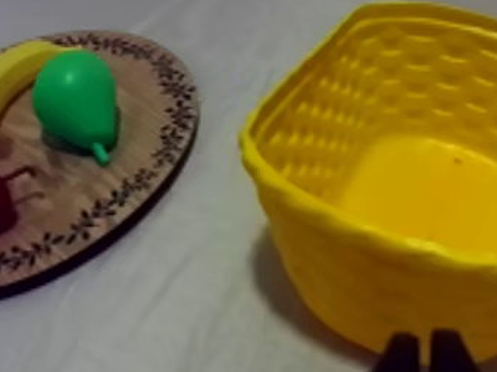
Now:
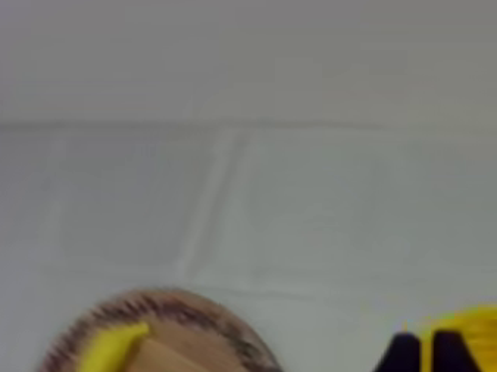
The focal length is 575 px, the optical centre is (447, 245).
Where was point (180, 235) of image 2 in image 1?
[142, 11]
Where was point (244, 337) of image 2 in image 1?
[173, 66]
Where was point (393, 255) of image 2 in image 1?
hidden
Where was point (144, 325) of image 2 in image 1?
[78, 50]
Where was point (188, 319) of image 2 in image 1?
[124, 51]
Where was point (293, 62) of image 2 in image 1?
out of view
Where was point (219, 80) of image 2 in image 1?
out of view
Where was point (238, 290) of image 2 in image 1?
[182, 47]
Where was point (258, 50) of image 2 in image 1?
out of view
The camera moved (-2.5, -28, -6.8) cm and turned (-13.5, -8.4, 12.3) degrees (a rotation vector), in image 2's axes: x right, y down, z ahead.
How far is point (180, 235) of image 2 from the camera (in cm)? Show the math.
Match in image 1: (142, 11)
Lens distortion: too large to triangulate
Depth ≈ 54.1 cm
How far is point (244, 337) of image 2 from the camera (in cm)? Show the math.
Match in image 1: (173, 66)
Lens distortion: too large to triangulate
Depth ≈ 47.4 cm
